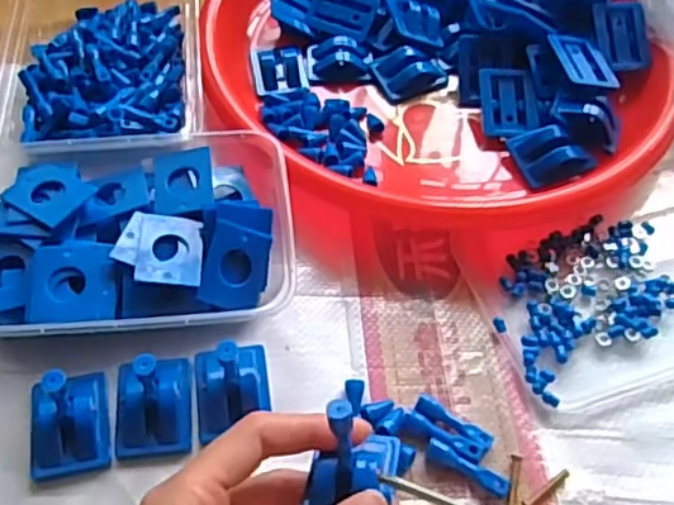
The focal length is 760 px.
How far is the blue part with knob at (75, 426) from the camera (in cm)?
33.3
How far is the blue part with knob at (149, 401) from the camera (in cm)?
34.0
